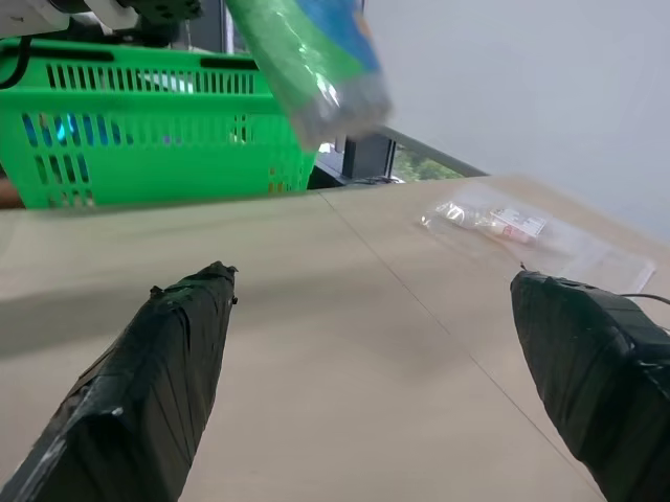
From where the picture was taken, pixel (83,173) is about 42 centimetres away.
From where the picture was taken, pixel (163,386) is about 6 centimetres away.
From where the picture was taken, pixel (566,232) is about 47 centimetres away.
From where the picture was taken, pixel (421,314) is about 33 centimetres away.
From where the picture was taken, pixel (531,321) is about 9 centimetres away.
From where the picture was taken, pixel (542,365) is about 9 centimetres away.
